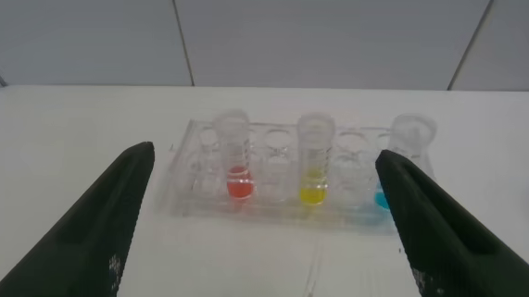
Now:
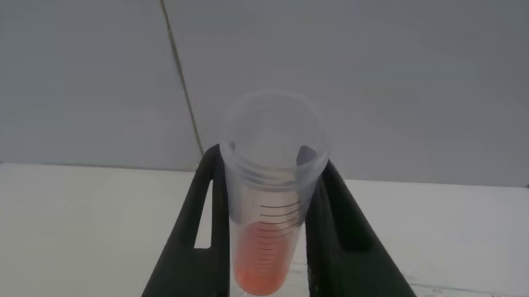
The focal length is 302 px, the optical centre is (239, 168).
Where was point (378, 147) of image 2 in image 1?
[331, 57]
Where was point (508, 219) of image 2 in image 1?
[427, 113]
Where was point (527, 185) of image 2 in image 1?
[447, 88]
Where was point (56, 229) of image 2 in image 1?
[66, 129]
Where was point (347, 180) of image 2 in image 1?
[308, 90]
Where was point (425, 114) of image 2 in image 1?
[365, 25]
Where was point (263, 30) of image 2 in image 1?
out of view
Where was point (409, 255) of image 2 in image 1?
[348, 136]
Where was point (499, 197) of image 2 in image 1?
[425, 99]
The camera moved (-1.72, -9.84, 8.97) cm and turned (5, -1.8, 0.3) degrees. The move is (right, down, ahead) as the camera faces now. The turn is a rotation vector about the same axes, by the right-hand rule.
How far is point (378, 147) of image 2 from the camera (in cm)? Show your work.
Match in image 1: (331, 57)
Lens distortion: small
Without the rotation = (331, 57) rotated by (-5, 1.8, -0.3) degrees = (338, 85)
Disparity in y = 85 − 147 = -62 px
Pixels from centre = 85 − 168 = -83 px
Depth = (focal length × move down − pixels from centre × move ahead) ÷ disparity = (302 × (-9.84) − (-83) × 8.97) ÷ (-62) = (-2971.68 − (-744.51)) ÷ (-62) = -2227.17 ÷ (-62) = 35.9 cm
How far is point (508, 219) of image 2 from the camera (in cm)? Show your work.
Match in image 1: (427, 113)
Lens distortion: small
Without the rotation = (427, 113) rotated by (-5, 1.8, -0.3) degrees = (438, 138)
Disparity in y = 138 − 219 = -81 px
Pixels from centre = 138 − 168 = -30 px
Depth = (focal length × move down − pixels from centre × move ahead) ÷ disparity = (302 × (-9.84) − (-30) × 8.97) ÷ (-81) = (-2971.68 − (-269.1)) ÷ (-81) = -2702.58 ÷ (-81) = 33.4 cm
